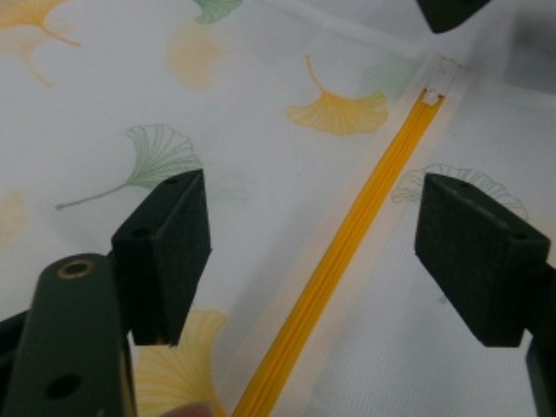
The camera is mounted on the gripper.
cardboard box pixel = not in view
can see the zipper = yes
